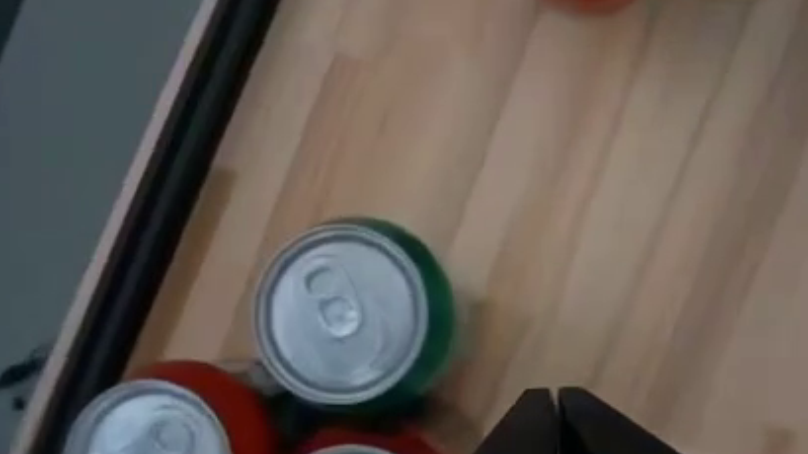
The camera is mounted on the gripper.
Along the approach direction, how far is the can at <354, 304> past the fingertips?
83 mm forward.

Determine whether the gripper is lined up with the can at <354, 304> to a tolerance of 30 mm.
no

